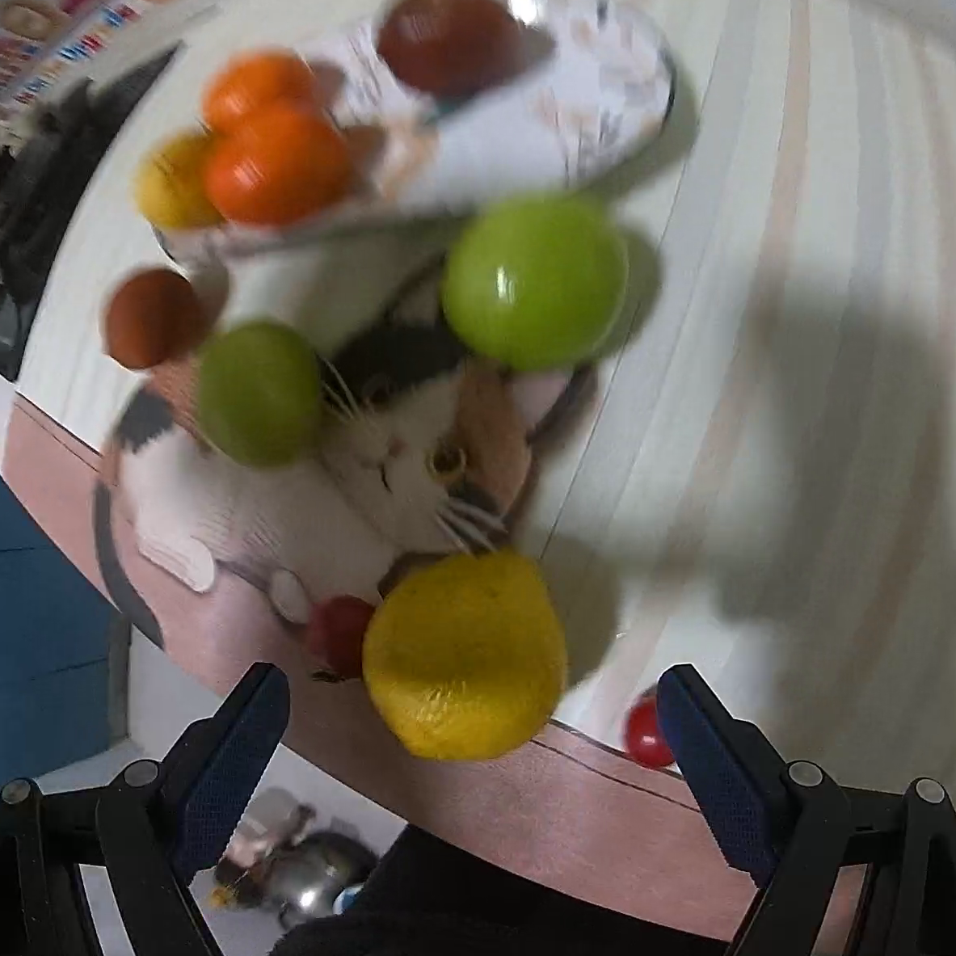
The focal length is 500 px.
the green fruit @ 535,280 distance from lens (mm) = 126
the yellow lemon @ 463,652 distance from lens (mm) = 133
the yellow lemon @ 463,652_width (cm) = 6.1
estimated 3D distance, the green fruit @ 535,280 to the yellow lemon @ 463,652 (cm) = 10.5
